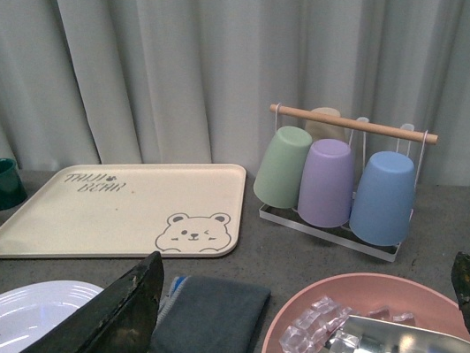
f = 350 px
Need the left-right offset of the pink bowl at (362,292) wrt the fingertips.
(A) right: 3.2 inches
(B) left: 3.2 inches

(A)

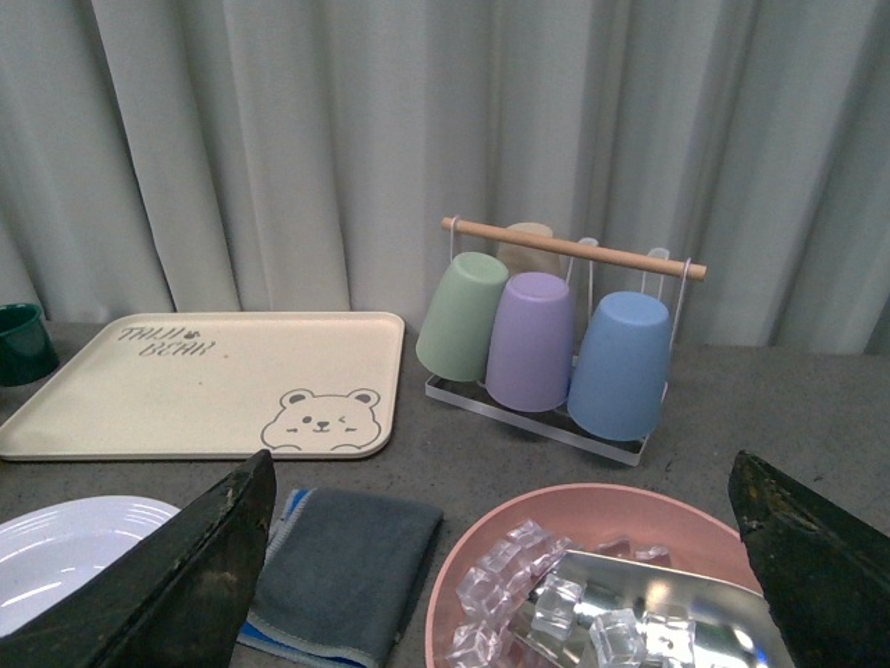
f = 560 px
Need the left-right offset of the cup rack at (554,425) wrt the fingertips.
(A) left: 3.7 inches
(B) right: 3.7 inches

(B)

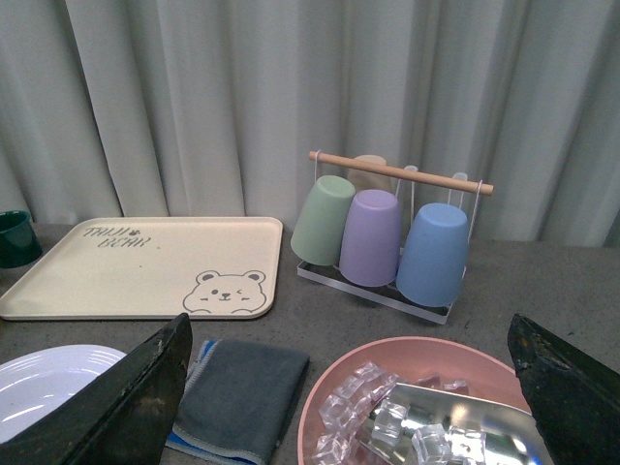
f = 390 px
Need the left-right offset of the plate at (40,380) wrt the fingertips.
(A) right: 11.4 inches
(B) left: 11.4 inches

(B)

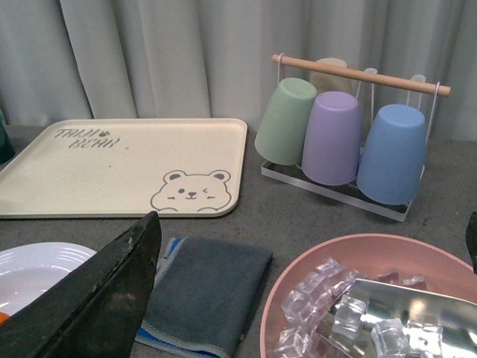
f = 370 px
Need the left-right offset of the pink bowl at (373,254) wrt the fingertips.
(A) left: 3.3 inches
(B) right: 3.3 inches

(B)

